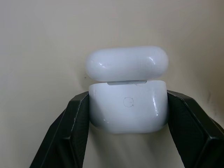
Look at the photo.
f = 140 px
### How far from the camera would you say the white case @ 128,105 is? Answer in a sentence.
The white case @ 128,105 appears at a camera distance of 81 millimetres.

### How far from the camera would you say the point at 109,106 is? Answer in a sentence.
The point at 109,106 appears at a camera distance of 81 millimetres.

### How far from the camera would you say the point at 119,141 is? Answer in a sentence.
The point at 119,141 appears at a camera distance of 93 millimetres.

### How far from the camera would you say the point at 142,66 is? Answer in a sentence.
The point at 142,66 appears at a camera distance of 78 millimetres.

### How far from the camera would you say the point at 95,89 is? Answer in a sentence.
The point at 95,89 appears at a camera distance of 86 millimetres.

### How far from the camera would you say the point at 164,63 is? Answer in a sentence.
The point at 164,63 appears at a camera distance of 78 millimetres.

